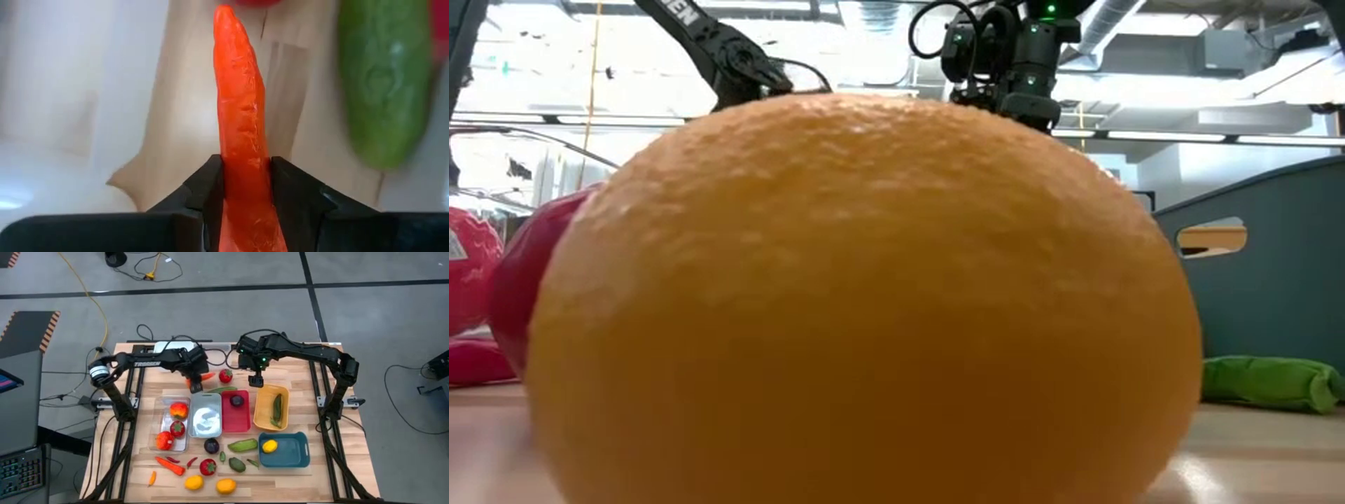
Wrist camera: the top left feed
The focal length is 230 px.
- More than 200 mm between the camera and the orange carrot seen at 241,140?
= no
- In terms of distance from the camera, by what margin does the point at 363,192 exceed the point at 377,26 in mm? Just the number.
= 39
- Estimate the true distance between the point at 389,117 and the orange carrot seen at 241,140. Report lengths in mm. Just the number.
= 81
- Which has the lower depth value, the point at 389,117 or the point at 103,171?
= point at 389,117
- Next, the distance between the point at 363,192 and the point at 204,21. Report lengths in mm. Just the number.
= 161
